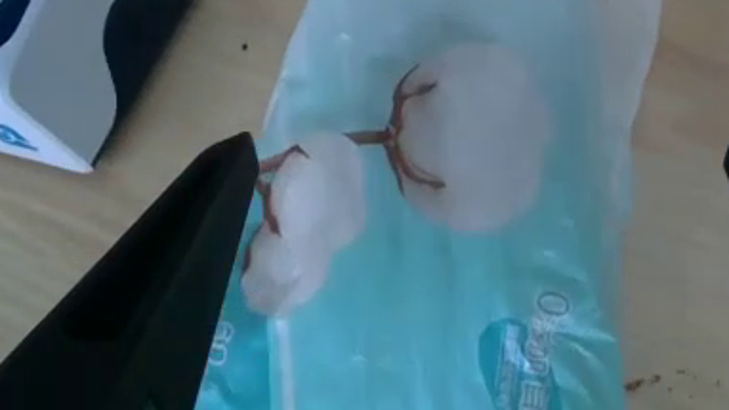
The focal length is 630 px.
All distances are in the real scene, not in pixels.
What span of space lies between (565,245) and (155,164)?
0.17 metres

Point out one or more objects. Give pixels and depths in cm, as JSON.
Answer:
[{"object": "tissue pack", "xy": [472, 197], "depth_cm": 15.2}]

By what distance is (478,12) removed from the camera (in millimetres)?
170

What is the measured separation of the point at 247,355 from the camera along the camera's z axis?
15.6cm

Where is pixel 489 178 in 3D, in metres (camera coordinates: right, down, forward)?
(0.031, -0.007, 0.153)

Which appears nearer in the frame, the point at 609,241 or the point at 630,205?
the point at 609,241

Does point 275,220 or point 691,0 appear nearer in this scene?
point 275,220

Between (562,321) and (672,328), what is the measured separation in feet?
0.24

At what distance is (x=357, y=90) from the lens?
0.17 metres

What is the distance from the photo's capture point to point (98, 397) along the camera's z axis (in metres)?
0.07

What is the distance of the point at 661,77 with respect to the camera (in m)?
0.22

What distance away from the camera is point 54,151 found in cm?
24.3

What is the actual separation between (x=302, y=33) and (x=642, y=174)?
12.4 centimetres

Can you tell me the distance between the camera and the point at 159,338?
8.5 cm

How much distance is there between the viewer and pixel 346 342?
0.487ft

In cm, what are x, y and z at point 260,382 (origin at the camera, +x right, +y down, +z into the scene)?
(-2.4, 4.2, 15.3)

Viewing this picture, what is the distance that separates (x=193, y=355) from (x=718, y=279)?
168 millimetres
